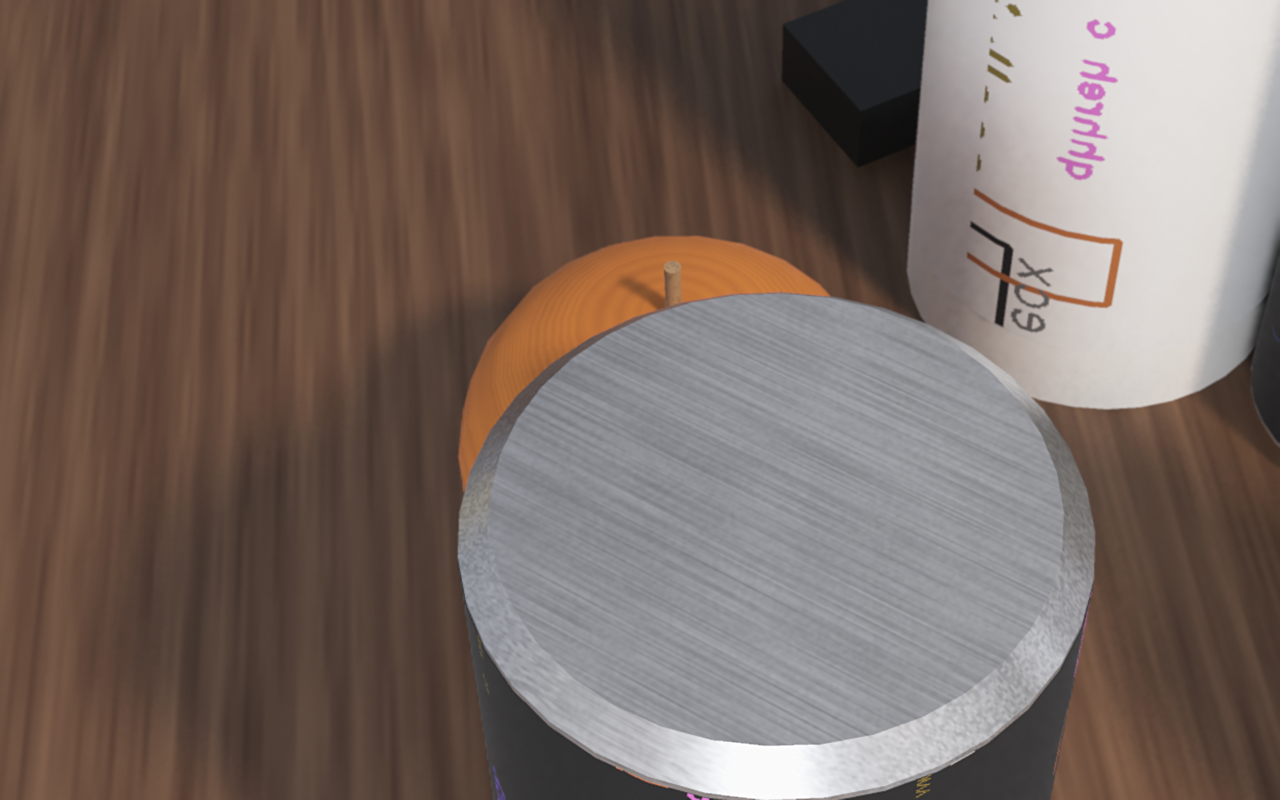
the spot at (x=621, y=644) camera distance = 253 millimeters
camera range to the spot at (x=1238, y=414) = 415 millimeters
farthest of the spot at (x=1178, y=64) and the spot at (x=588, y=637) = The spot at (x=1178, y=64)
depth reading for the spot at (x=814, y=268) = 442 millimeters
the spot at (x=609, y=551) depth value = 262 millimeters
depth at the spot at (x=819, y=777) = 245 millimeters
